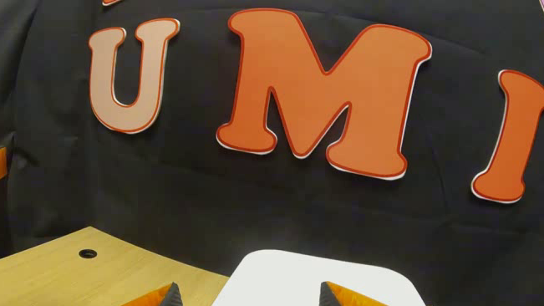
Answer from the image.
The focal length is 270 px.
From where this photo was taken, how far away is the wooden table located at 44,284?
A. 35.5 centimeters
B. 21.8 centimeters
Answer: A.
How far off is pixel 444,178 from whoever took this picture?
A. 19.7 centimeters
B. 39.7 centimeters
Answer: B.
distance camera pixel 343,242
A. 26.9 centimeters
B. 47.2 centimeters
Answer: B.
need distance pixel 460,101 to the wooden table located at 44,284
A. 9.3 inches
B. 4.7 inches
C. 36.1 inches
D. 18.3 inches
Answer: C.
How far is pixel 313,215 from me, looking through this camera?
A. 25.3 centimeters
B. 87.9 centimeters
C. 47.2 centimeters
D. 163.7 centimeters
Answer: C.
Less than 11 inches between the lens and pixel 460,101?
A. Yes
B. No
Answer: B.
